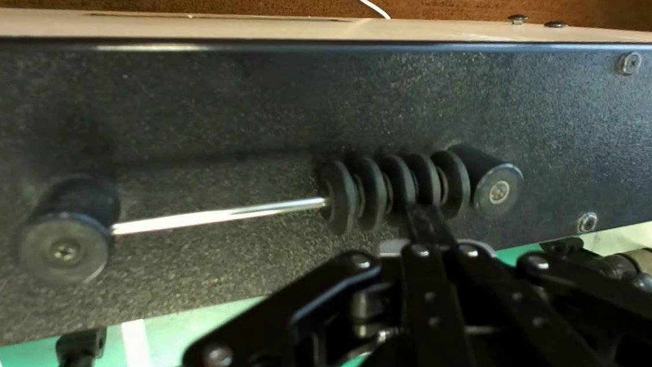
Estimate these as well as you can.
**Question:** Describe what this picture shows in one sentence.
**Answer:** A black gripper reaches toward a row of black discs threaded on a shiny metal rod, which is held between two round black posts on a dark speckled panel.

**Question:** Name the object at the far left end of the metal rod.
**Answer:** It is a round black post with a screw in its center.

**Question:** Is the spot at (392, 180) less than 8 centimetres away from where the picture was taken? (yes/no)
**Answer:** no

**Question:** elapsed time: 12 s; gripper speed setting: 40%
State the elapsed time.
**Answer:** 12 s

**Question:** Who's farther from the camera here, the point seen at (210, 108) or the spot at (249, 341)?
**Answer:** point seen at (210, 108)

